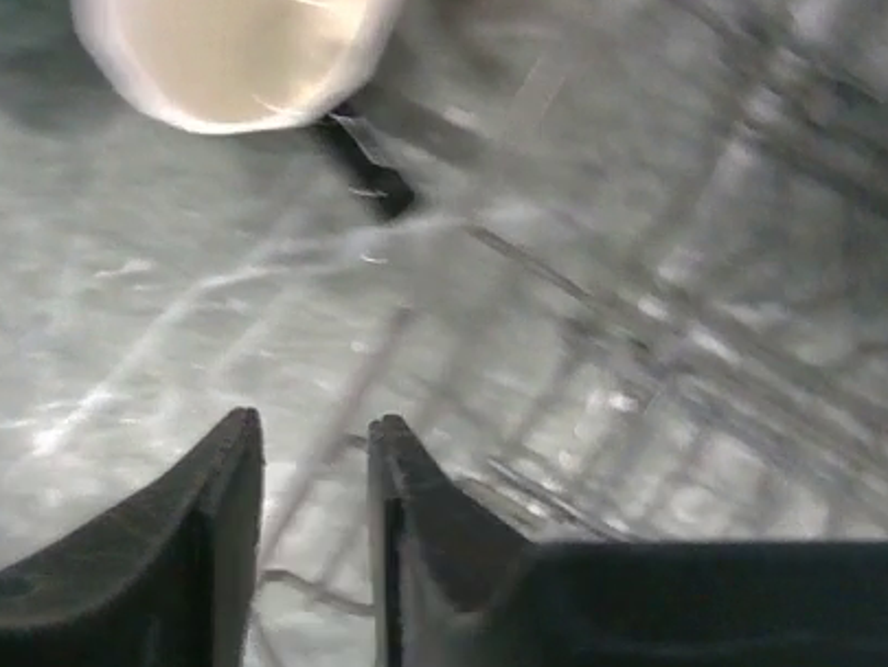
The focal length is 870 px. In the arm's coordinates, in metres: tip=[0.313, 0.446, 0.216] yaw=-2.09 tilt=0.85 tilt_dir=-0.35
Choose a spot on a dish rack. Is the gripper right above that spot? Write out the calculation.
Dish rack: at (693, 374)
Spot straight below the gripper: (430, 344)
Offset right in the picture ≈ 0.102 m
Offset up in the picture ≈ -0.009 m
Picture right, in the arm's axes = (cos(yaw), sin(yaw)) = (cos(-2.09), sin(-2.09)) = (-0.496, -0.868)
Picture up, in the arm's axes = (-sin(yaw), cos(yaw)) = (0.868, -0.496)
Move = offset right · picture right + offset up · picture up = 0.102 · (-0.496, -0.868) + (-0.009) · (0.868, -0.496) = (-0.058, -0.084) m
New position = tip + move = (0.313, 0.446) + (-0.058, -0.084) = (0.255, 0.362) m
Length of the move = √((-0.058)² + (-0.084)²) = 0.102 m
Lined up (within 0.02 m)? 0.102 ≥ 0.02, so no
